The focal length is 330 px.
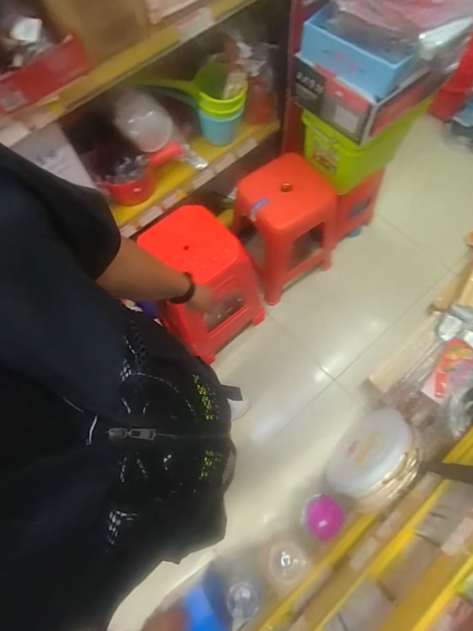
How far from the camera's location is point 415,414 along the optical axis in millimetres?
1253

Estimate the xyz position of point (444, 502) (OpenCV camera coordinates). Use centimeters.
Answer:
(53.6, 48.3, 80.8)

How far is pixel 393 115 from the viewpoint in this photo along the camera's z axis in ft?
3.417

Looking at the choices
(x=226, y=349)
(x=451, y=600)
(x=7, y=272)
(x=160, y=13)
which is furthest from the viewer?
(x=226, y=349)

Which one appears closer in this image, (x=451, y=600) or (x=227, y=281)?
(x=451, y=600)

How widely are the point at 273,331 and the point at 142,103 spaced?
99.6 centimetres

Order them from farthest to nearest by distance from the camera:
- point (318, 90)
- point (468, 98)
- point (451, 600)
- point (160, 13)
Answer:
point (468, 98)
point (318, 90)
point (160, 13)
point (451, 600)

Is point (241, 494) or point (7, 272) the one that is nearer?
point (7, 272)

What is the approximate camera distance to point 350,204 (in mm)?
1457

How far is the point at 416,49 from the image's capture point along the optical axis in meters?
0.854

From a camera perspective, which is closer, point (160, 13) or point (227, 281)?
point (160, 13)

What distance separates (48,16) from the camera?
67.2cm

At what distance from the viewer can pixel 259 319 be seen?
60.75 inches

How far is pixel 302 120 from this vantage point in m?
1.186

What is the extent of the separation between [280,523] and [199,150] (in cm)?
144.3

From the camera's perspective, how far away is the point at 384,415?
121.6cm

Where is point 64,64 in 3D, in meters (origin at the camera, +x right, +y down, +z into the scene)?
(-0.332, -0.482, 0.668)

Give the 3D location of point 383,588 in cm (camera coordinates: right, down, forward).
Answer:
(35.1, 65.3, 74.0)

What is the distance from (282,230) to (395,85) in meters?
0.511

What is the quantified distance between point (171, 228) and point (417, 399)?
111.7cm

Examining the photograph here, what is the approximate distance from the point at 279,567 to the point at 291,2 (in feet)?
5.403

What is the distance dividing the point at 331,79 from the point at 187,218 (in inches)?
22.76

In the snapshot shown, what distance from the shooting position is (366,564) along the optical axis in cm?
83.3
